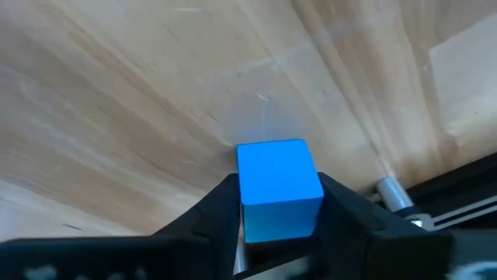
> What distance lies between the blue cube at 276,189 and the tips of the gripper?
About 0.7 in straight-line.
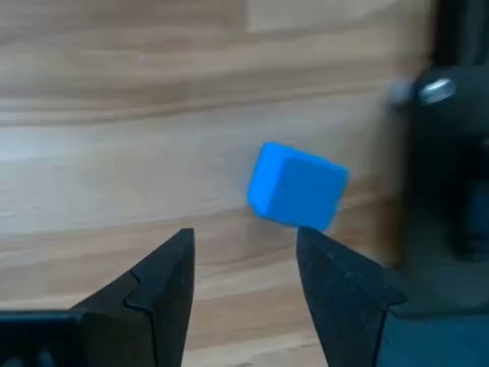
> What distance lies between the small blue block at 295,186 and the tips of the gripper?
About 2.0 in straight-line.
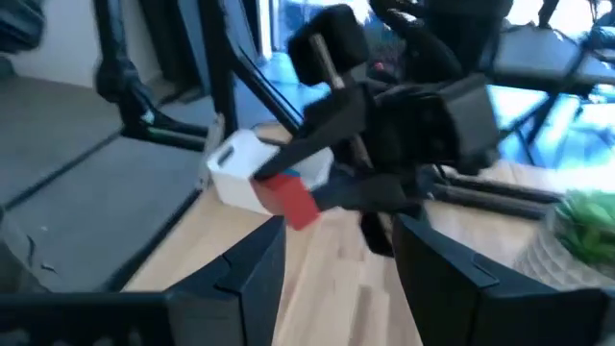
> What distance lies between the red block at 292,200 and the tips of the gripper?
About 3.0 in straight-line.
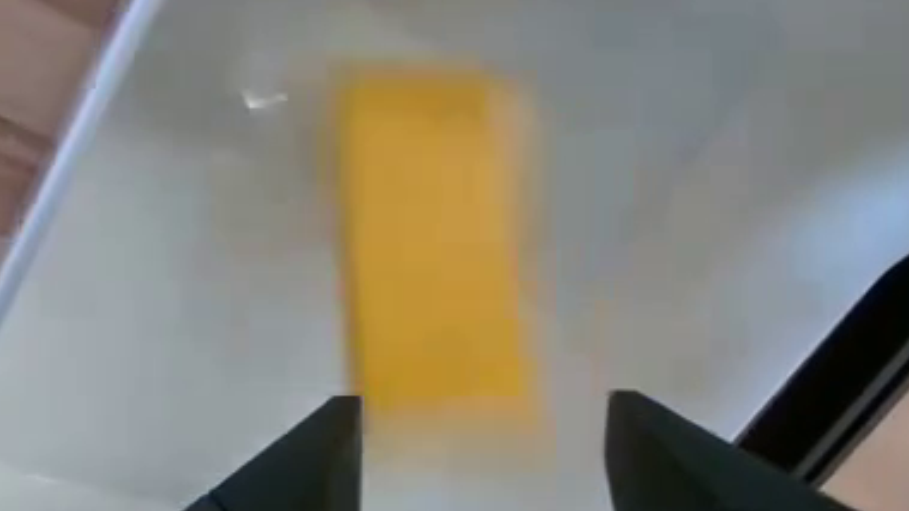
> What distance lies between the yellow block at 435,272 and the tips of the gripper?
About 2.1 in straight-line.
